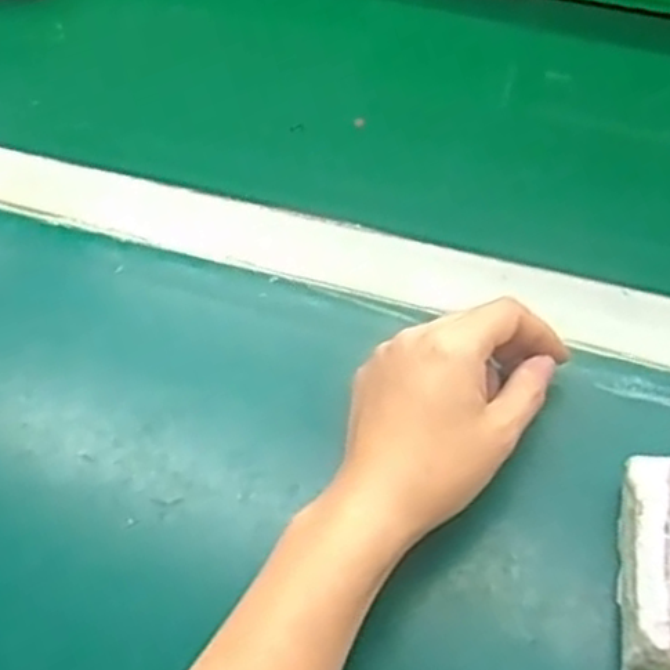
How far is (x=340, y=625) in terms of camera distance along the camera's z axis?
1.153ft

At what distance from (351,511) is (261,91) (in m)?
0.34

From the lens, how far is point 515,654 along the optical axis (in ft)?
1.24

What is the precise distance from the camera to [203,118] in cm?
57.8

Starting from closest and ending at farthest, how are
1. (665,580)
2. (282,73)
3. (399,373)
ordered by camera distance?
(665,580)
(399,373)
(282,73)

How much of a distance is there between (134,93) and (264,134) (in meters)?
0.12

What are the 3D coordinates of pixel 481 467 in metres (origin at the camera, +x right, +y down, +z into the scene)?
(0.056, 0.049, 0.375)

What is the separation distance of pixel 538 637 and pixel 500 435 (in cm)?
7.6

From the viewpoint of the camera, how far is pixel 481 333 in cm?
39.3

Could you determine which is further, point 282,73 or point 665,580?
point 282,73

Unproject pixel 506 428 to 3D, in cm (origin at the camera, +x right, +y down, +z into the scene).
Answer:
(6.8, 3.6, 38.3)

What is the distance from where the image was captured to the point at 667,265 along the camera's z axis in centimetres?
48.0

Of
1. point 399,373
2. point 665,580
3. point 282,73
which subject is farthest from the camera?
point 282,73

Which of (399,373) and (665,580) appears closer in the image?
(665,580)

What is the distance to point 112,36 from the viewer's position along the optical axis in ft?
2.22

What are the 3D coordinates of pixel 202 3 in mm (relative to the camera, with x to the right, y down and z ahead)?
(-101, -251, 684)

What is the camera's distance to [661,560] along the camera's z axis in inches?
13.94

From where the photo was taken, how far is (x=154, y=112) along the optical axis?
0.59m

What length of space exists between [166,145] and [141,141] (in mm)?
17

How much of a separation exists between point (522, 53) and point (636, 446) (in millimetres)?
289

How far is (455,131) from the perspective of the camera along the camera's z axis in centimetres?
55.1
